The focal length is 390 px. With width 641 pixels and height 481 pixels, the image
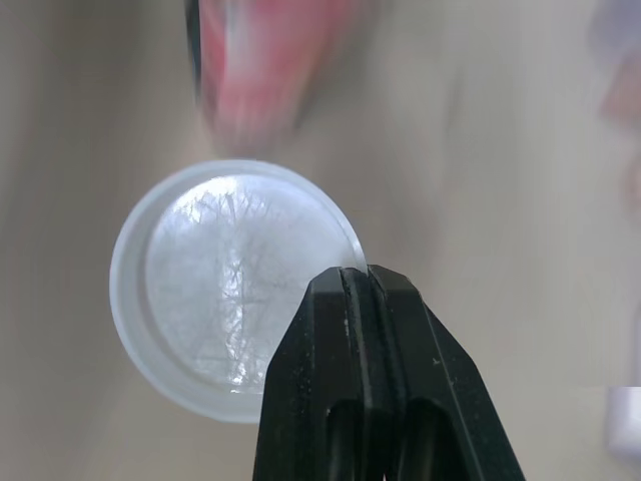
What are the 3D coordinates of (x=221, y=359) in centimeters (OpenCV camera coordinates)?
(-2.8, 3.3, 11.1)

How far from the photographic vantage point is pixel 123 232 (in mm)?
105

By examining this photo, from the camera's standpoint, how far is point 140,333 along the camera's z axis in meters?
0.106

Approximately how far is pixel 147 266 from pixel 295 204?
0.044 metres

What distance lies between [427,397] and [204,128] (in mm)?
229

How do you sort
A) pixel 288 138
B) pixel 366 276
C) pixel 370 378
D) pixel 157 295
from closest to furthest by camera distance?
pixel 370 378 < pixel 366 276 < pixel 157 295 < pixel 288 138

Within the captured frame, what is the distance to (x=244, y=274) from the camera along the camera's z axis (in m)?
0.113

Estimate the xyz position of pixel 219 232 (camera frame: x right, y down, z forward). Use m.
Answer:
(-0.028, -0.003, 0.111)

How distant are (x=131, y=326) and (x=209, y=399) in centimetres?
2.9

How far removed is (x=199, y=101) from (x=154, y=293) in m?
0.176

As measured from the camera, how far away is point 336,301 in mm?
72

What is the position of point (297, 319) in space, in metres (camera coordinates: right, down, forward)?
(-0.004, 0.014, 0.071)

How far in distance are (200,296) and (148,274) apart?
0.60 inches

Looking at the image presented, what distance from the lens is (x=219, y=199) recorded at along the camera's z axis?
110mm

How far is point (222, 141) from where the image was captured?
0.249 metres

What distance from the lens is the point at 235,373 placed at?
0.363 feet

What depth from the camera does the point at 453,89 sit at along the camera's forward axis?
1.065ft

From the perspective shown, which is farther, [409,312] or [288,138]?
[288,138]

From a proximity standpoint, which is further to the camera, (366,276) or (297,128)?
(297,128)

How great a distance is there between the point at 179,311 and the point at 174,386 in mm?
20

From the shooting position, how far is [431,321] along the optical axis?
0.070 m

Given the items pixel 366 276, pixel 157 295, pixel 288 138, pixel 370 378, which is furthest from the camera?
pixel 288 138
